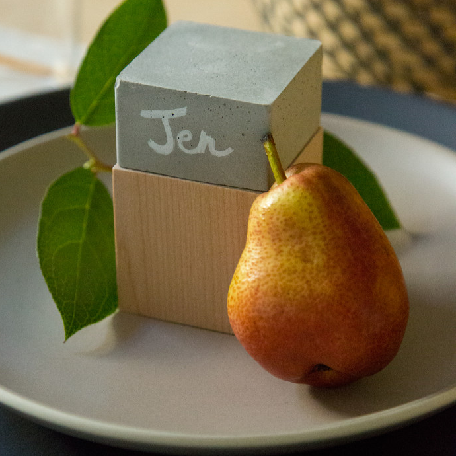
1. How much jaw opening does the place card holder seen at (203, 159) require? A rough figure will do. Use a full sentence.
Side to side, the width of the place card holder seen at (203, 159) is about 6 cm.
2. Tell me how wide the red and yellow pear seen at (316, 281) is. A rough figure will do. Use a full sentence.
The red and yellow pear seen at (316, 281) is approximately 5 cm in width.
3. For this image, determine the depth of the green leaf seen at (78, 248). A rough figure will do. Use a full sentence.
The estimated depth of the green leaf seen at (78, 248) from the camera is 42 cm.
